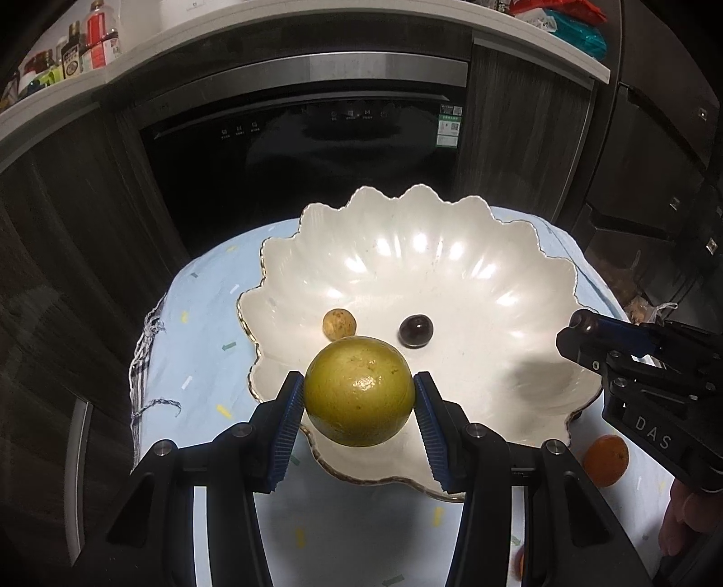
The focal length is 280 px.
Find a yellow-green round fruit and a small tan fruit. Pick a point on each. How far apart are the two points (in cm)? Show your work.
Yellow-green round fruit: at (359, 391), depth ≈ 9.3 cm
Small tan fruit: at (339, 324), depth ≈ 21.9 cm
Gap in the image plane ≈ 2.2 cm
Depth gap = 21.9 - 9.3 = 12.6 cm
Straight-line distance = √(gap in the image plane² + depth gap²) = √(2.2² + 12.6²) = 12.8 cm
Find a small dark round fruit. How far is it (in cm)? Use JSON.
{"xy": [416, 331], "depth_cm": 21.4}
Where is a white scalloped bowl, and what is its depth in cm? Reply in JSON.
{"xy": [452, 253], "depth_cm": 28.4}
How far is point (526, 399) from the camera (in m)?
0.181
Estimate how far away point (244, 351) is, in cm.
23.1
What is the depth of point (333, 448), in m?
0.134
